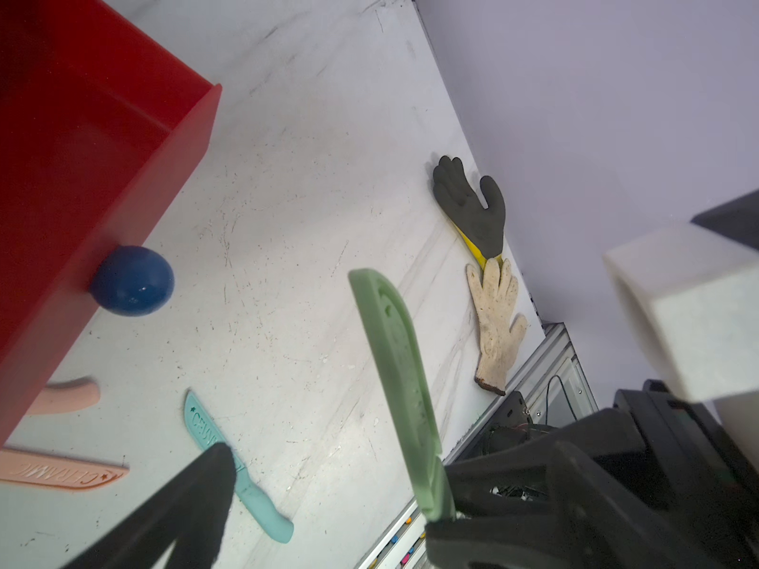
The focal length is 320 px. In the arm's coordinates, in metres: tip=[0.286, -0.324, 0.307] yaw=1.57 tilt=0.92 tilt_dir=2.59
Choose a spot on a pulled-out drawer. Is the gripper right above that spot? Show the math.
Pulled-out drawer: at (46, 321)
Spot straight below the gripper: (237, 402)
Error right in the picture ~ -0.099 m
Error up in the picture ~ 0.041 m
Picture right, in the arm's axes = (cos(yaw), sin(yaw)) = (cos(1.57), sin(1.57)) = (0.001, 1.000)
Picture up, in the arm's axes = (-sin(yaw), cos(yaw)) = (-1.000, 0.001)
Move = error right * picture right + error up * picture up = -0.099 * (0.001, 1.000) + 0.041 * (-1.000, 0.001) = (-0.041, -0.099) m
Goal = tip + move = (0.286, -0.324) + (-0.041, -0.099) = (0.245, -0.423) m
Length of the move = sqrt((-0.041)**2 + (-0.099)**2) = 0.107 m
Lined up (within 0.02 m)? 0.107 >= 0.02, so no
